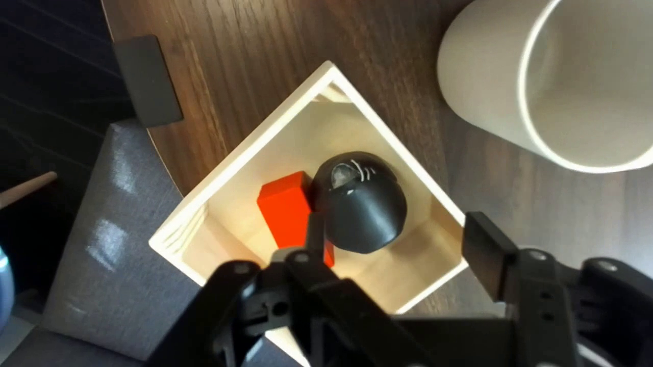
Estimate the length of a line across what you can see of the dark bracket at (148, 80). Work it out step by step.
Real size: about 2.7 cm
Opposite edges: (126, 88), (169, 74)
Apparent size = sqrt((169 - 126)^2 + (88 - 74)^2) = 45 px
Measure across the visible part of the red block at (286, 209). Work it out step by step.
Real size: about 3.1 cm
Opposite edges: (260, 211), (310, 208)
Apparent size = sqrt((310 - 260)^2 + (211 - 208)^2) = 50 px
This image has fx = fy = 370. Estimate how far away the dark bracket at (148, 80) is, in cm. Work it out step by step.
Depth = focal length * real size / apparent size = 370 * 2.7 / 45 = 22.2 cm
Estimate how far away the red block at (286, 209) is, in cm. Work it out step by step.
Depth = focal length * real size / apparent size = 370 * 3.1 / 50 = 22.9 cm
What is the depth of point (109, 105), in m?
1.067
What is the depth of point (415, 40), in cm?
22.4
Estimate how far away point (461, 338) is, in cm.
8.9
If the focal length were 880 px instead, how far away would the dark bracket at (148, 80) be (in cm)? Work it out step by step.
Depth = focal length * real size / apparent size = 880 * 2.7 / 45 = 52.8 cm
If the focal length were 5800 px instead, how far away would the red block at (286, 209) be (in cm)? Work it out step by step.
Depth = focal length * real size / apparent size = 5800 * 3.1 / 50 = 359.6 cm
